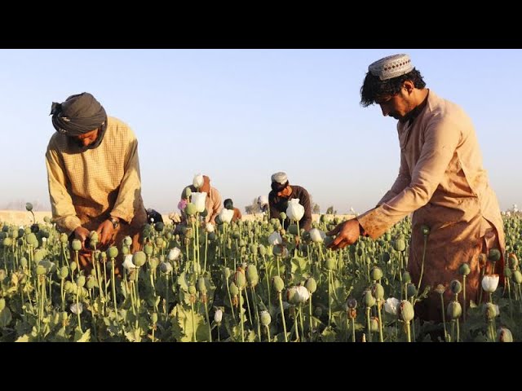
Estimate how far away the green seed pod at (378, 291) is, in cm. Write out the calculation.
Edge pixels: (378, 282), (378, 300)
Real span ≈ 7.6 cm
Span in pixels = 300 - 282 = 18 px
Focal length ≈ 610 px
Distance from the camera = focal length × real span / span in pixels = 610 × 7.6 / 18 = 257.6 cm
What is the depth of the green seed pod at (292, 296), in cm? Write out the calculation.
Edge pixels: (292, 286), (292, 303)
Real span ≈ 7.3 cm
Span in pixels = 303 - 286 = 17 px
Distance from the camera = focal length × real span / span in pixels = 610 × 7.3 / 17 = 261.9 cm
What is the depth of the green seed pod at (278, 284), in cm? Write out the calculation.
Edge pixels: (278, 275), (278, 292)
Real span ≈ 7.4 cm
Span in pixels = 292 - 275 = 17 px
Distance from the camera = focal length × real span / span in pixels = 610 × 7.4 / 17 = 265.5 cm
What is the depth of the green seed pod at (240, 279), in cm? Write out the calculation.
Edge pixels: (239, 270), (241, 289)
Real span ≈ 8.6 cm
Span in pixels = √((241 - 239)² + (289 - 270)²) = 19 px
Distance from the camera = focal length × real span / span in pixels = 610 × 8.6 / 19 = 276.1 cm
